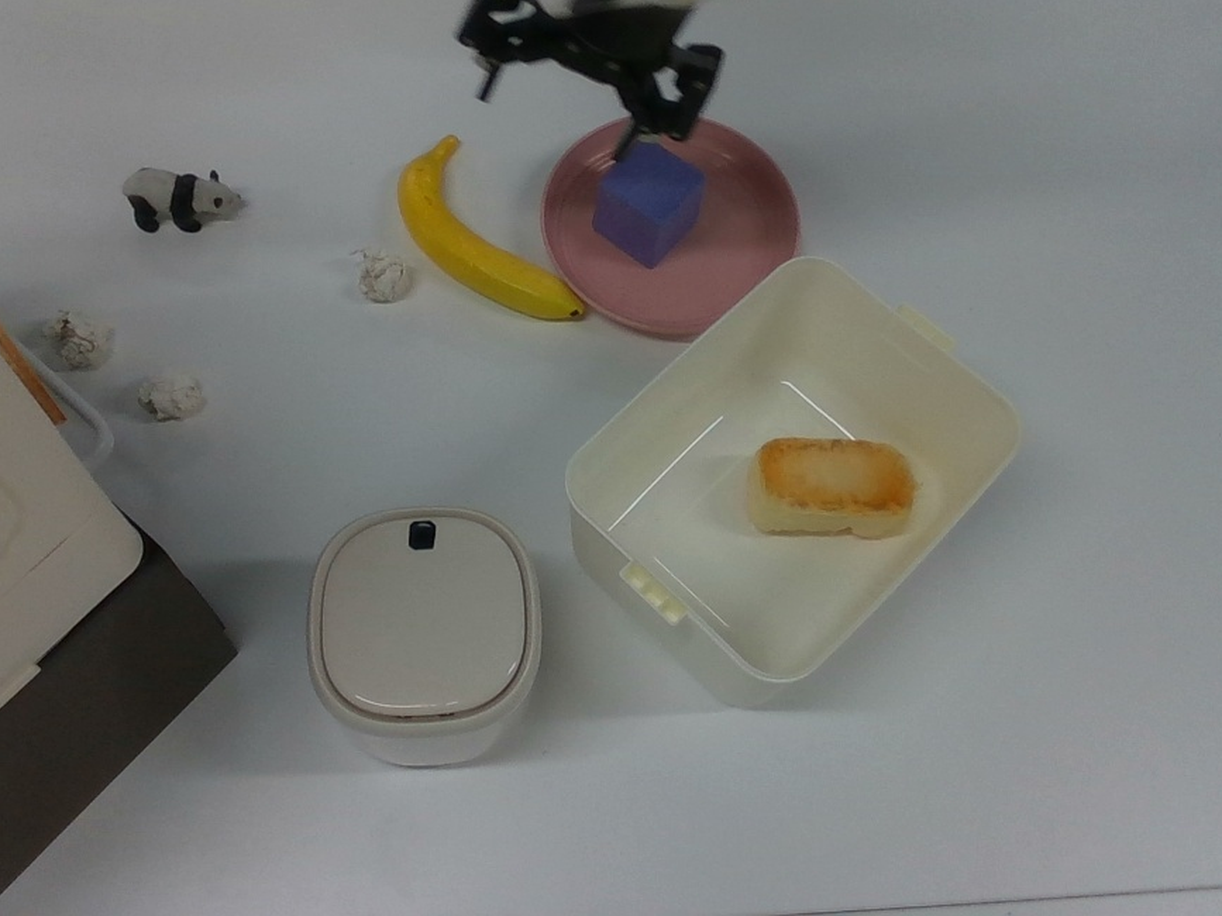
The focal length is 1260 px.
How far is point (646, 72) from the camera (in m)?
0.716
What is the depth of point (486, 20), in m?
0.713
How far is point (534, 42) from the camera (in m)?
0.713
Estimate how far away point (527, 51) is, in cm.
71.9
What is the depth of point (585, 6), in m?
0.652
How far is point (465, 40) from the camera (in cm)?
73.0
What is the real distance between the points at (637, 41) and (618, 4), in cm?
2.8
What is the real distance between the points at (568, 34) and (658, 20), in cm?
7.0
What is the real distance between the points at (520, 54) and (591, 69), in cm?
4.2
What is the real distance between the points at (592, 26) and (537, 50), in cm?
6.3
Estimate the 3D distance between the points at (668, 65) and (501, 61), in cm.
10.0
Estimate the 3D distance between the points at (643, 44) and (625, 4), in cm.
3.1
